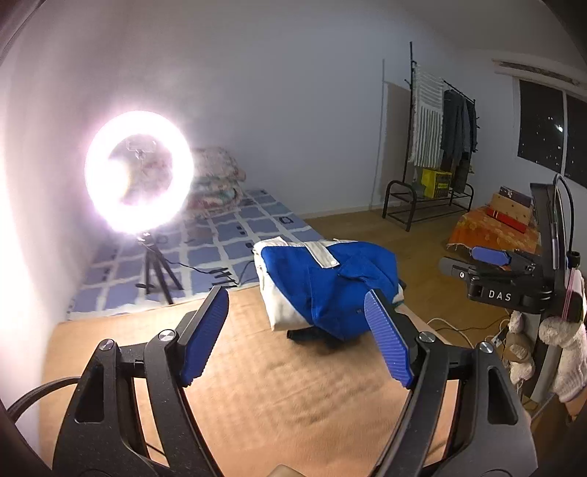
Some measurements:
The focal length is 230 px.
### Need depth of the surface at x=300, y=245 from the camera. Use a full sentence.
The estimated depth of the surface at x=300, y=245 from the camera is 0.592 m.

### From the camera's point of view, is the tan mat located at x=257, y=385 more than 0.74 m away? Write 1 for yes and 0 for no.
0

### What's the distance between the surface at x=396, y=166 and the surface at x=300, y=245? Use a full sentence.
The vector from the surface at x=396, y=166 to the surface at x=300, y=245 has a length of 2.005 m.

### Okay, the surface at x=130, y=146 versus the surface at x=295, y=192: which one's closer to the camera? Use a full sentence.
From the camera's viewpoint, the closer of the surface at x=130, y=146 and the surface at x=295, y=192 is the surface at x=130, y=146.

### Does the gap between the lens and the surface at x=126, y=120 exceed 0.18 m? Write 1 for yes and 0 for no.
1

